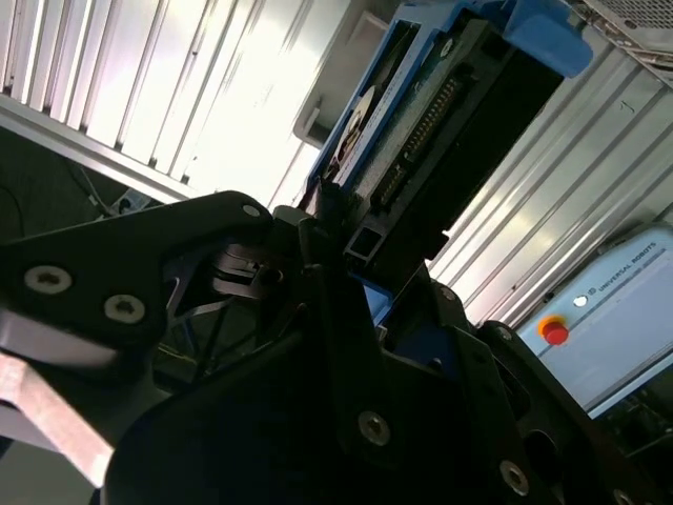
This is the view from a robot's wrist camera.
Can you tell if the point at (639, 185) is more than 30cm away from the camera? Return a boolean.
True
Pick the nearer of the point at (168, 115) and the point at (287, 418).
The point at (287, 418)
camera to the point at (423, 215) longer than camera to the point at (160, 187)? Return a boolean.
False
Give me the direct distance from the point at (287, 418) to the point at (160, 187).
Approx. 48.4cm
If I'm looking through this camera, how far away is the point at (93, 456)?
Approx. 6.1cm
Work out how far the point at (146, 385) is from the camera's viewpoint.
Approx. 6.9cm
